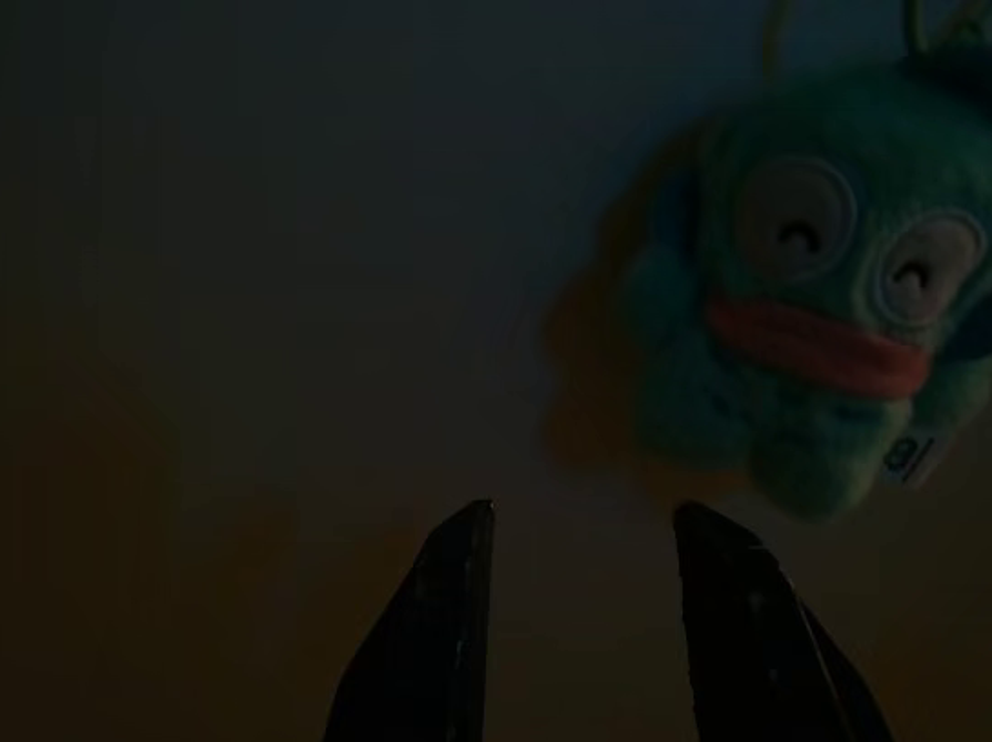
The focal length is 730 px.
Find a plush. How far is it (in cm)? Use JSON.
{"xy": [838, 310], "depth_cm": 14.9}
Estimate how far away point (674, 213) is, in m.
0.165
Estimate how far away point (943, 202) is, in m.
0.138
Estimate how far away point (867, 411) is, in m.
0.159
